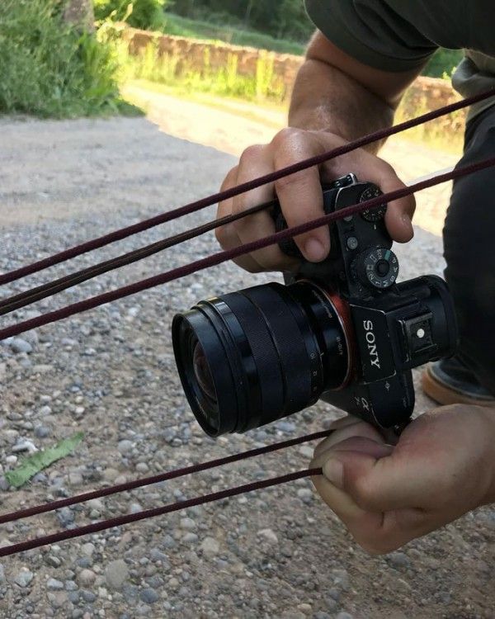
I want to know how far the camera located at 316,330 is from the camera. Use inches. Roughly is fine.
Somewhere near 25 inches.
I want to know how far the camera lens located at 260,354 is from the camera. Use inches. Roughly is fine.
Somewhere near 24 inches.
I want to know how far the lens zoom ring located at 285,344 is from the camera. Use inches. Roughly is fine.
Somewhere near 24 inches.
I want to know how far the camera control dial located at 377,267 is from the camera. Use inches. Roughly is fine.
Somewhere near 25 inches.
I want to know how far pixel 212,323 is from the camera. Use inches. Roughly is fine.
Somewhere near 24 inches.
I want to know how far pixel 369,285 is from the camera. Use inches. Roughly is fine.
Somewhere near 25 inches.
